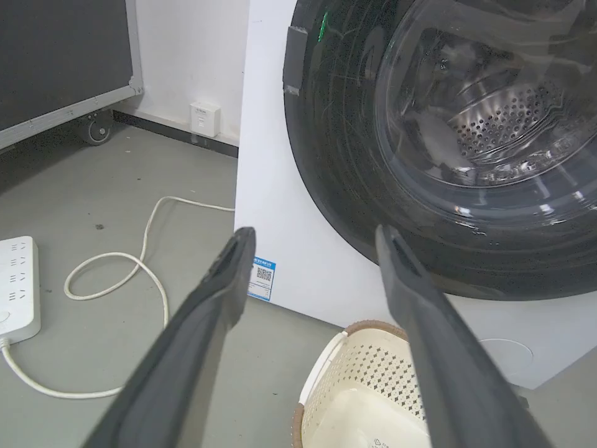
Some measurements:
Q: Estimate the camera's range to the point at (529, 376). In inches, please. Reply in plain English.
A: The point at (529, 376) sits 20.6 inches from the camera.
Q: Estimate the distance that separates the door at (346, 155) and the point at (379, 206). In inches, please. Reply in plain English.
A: The real-world distance between the door at (346, 155) and the point at (379, 206) is approximately 3.1 inches.
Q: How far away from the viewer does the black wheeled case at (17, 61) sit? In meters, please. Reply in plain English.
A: The camera sees the black wheeled case at (17, 61) at a depth of 0.669 meters.
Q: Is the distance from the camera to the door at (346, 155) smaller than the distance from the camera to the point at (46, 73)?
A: yes
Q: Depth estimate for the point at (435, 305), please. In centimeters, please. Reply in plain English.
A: From the lens, the point at (435, 305) is about 6.5 centimeters away.
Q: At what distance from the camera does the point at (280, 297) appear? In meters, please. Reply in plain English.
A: In camera coordinates, the point at (280, 297) has a depth of 0.595 meters.
